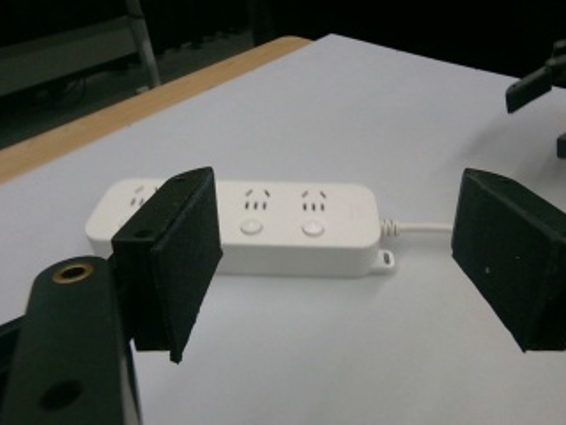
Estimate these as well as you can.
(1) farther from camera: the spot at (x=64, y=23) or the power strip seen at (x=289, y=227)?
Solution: The spot at (x=64, y=23).
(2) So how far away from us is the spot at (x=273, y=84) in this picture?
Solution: Approx. 50.3cm.
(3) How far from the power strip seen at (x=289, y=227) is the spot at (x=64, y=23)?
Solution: Approx. 157.4cm.
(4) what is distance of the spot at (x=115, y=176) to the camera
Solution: Approx. 36.1cm.
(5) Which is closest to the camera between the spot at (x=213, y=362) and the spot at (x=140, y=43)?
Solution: The spot at (x=213, y=362).
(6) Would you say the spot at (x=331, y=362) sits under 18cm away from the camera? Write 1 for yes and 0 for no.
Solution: 0
